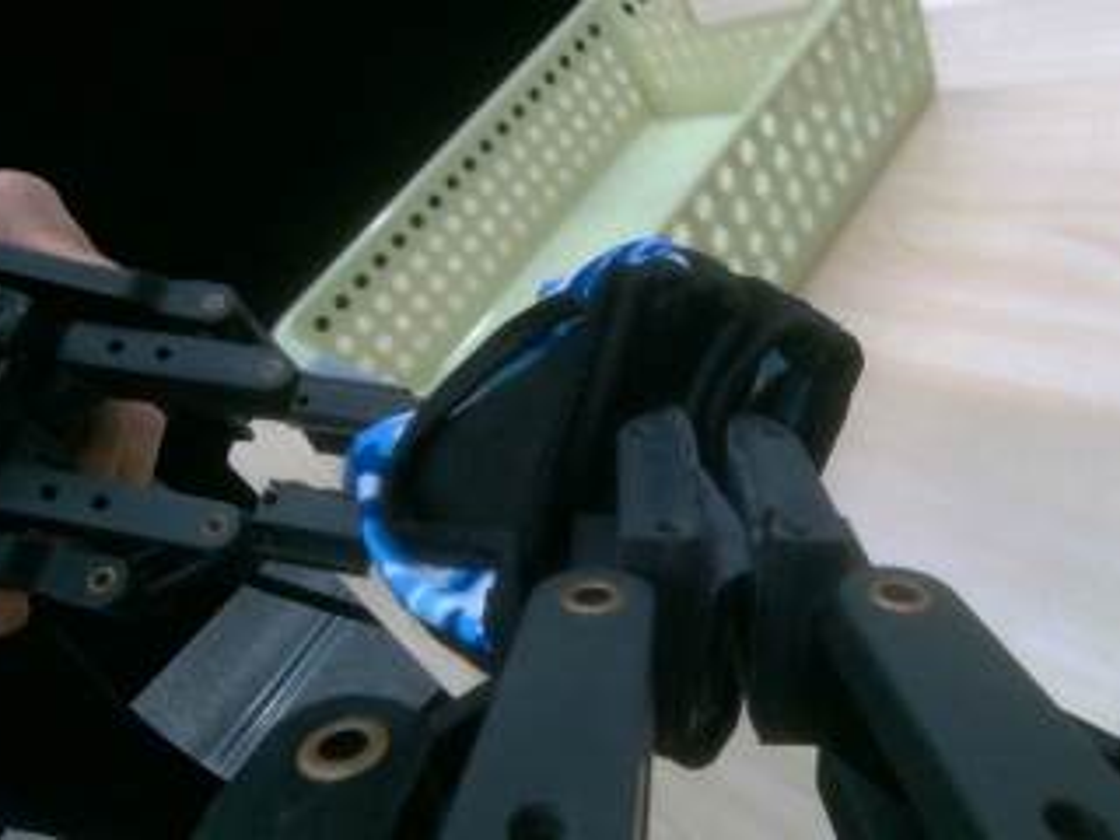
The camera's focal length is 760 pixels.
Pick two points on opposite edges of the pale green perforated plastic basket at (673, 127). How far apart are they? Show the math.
Real size: about 29.2 cm
Opposite edges: (353, 239), (930, 78)
Size in pixels = sqrt((930 - 353)^2 + (239 - 78)^2) = 599 px
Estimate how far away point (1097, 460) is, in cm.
21.7
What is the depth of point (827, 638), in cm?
7.0
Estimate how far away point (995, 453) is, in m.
0.234
